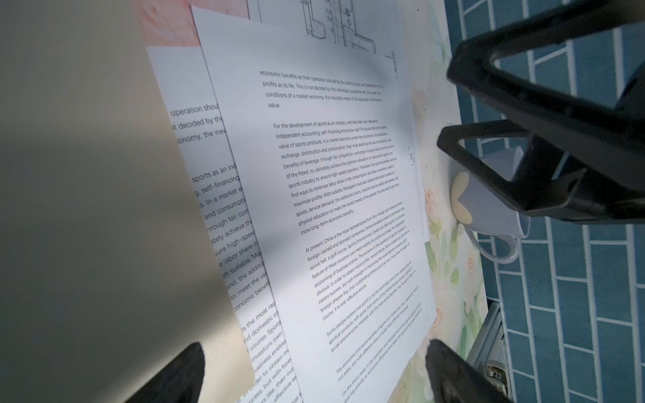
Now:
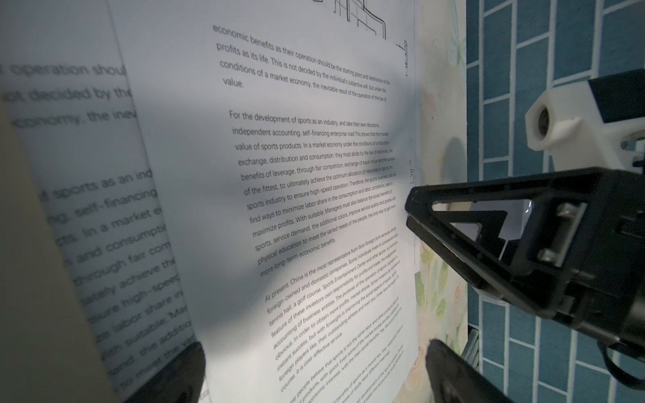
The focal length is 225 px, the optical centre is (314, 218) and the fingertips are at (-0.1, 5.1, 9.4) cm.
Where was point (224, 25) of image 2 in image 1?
[265, 69]
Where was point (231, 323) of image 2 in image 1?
[286, 264]
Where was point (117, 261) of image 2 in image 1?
[223, 219]
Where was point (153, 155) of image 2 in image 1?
[236, 155]
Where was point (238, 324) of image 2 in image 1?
[289, 265]
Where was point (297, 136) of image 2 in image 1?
[318, 135]
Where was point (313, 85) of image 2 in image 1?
[326, 97]
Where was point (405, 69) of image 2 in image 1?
[395, 73]
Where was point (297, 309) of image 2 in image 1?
[331, 262]
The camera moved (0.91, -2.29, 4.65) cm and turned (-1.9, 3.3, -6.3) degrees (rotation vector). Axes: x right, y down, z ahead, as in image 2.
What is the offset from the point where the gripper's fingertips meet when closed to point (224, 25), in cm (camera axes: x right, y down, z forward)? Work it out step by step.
Match in image 1: (265, 69)
Lens distortion: small
With the camera's turn undone = (265, 69) rotated by (1.9, -3.3, 6.3) degrees = (268, 51)
Disparity in x = 268 - 224 = 44 px
Pixels from centre = 268 - 314 = -46 px
Depth = (focal length × move right - pixels from centre × move ahead) / disparity = (225 × 0.91 - (-46) × 4.65) / 44 = (204.75 - (-213.9)) / 44 = 418.65 / 44 = 9.5 cm
Right of the camera ≈ -3.8 cm
Down from the camera ≈ -7.7 cm
From the fingertips = (right, down, depth) - fingertips = (-3.8, -7.7, 9.5) - (-0.1, 5.1, 9.4) = (-3.7, -12.8, 0.1) cm
If I closed now, would that point be between the fingertips? no
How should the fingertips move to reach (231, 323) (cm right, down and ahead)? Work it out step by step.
Match in image 1: (286, 264)
Lens distortion: small
With the camera's turn undone = (286, 264) rotated by (1.9, -3.3, 6.3) degrees = (268, 253)
Disparity in y = 253 - 323 = -70 px
Pixels from centre = 253 - 218 = 35 px
Depth = (focal length × move down - pixels from centre × move ahead) / disparity = (225 × (-2.29) - 35 × 4.65) / (-70) = (-515.25 - 162.75) / (-70) = -678 / (-70) = 9.7 cm
Right of the camera ≈ -3.5 cm
Down from the camera ≈ 4.2 cm
From the fingertips = (right, down, depth) - fingertips = (-3.5, 4.2, 9.7) - (-0.1, 5.1, 9.4) = (-3.4, -0.9, 0.3) cm
If I closed now, would that point be between the fingertips? maybe
